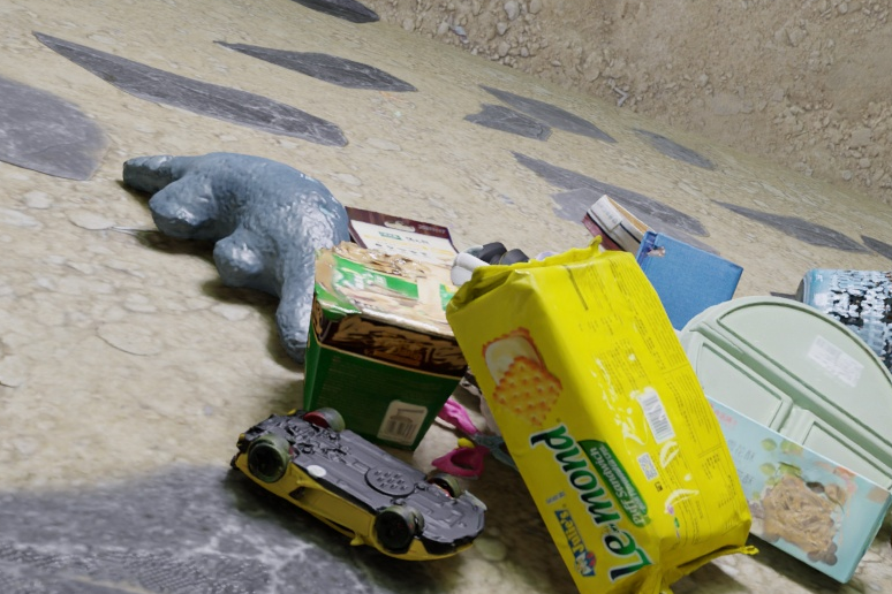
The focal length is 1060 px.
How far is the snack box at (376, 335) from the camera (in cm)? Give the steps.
Edge pixels: (385, 252), (385, 445)
Real size ≈ 13.2 cm
Size in pixels = 445 - 252 = 193 px
Depth = focal length * real size / size in pixels = 1060 * 13.2 / 193 = 72.5 cm
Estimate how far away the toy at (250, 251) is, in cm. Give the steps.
Edge pixels: (123, 164), (307, 343)
Real size ≈ 21.7 cm
Size in pixels = sqrt((307 - 123)^2 + (343 - 164)^2) = 257 px
Depth = focal length * real size / size in pixels = 1060 * 21.7 / 257 = 89.5 cm
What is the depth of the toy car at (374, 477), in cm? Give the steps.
Edge pixels: (253, 425), (468, 546)
Real size ≈ 14.3 cm
Size in pixels = sqrt((468 - 253)^2 + (546 - 425)^2) = 247 px
Depth = focal length * real size / size in pixels = 1060 * 14.3 / 247 = 61.4 cm
